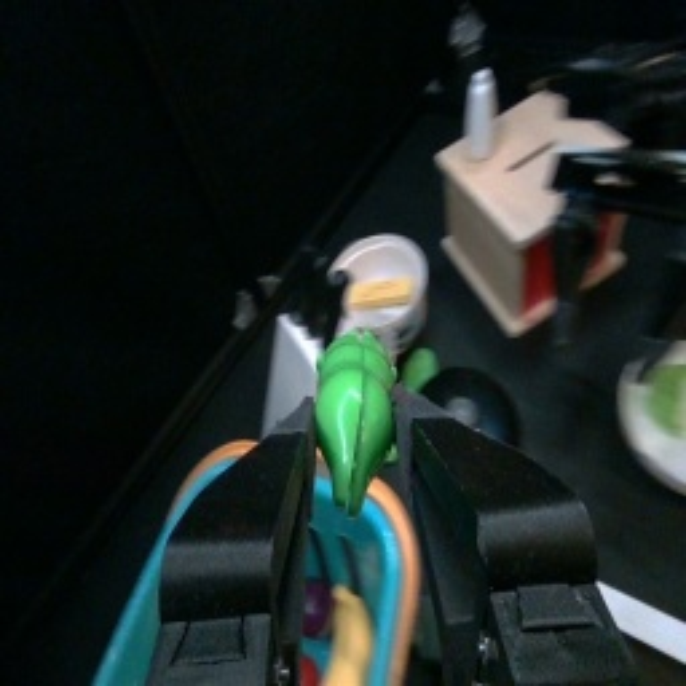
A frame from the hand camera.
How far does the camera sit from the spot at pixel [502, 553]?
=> around 7.1 centimetres
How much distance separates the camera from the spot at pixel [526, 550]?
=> around 7.1 centimetres
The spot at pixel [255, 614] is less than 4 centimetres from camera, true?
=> no
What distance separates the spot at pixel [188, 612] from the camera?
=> around 6.9 centimetres
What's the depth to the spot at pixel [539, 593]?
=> around 7.1 centimetres
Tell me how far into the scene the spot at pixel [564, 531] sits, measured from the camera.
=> around 7.2 centimetres
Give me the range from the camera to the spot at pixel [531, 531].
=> around 7.2 centimetres
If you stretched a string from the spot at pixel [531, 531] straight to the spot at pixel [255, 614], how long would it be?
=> around 4.8 centimetres
